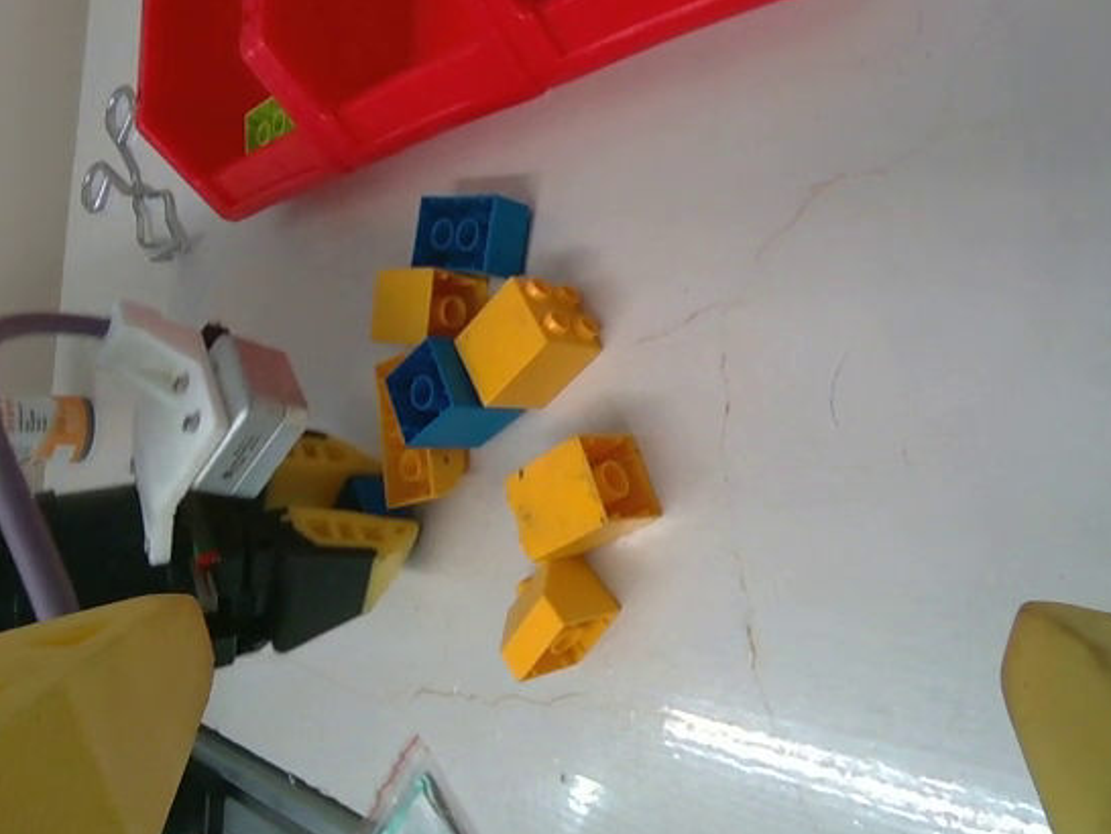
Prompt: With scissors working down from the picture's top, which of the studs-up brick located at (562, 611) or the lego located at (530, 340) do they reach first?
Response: the lego

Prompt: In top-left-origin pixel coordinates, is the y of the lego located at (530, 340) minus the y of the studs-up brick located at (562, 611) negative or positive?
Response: negative

